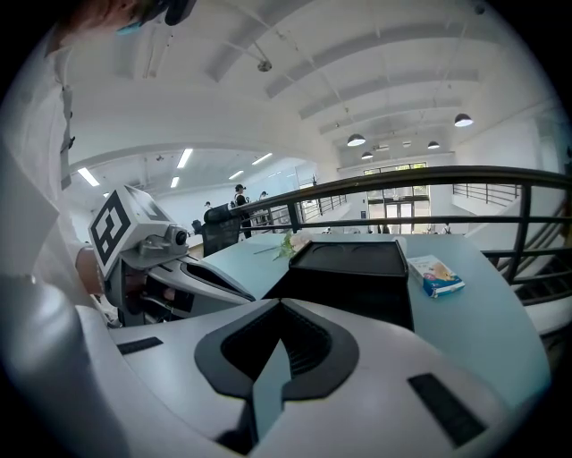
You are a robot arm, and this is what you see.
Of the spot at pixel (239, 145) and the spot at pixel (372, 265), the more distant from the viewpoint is the spot at pixel (239, 145).
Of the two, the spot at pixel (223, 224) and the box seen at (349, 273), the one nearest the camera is the box seen at (349, 273).
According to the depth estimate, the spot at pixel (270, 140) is 3.0 m from the camera.
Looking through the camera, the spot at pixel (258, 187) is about 5.2 m away.
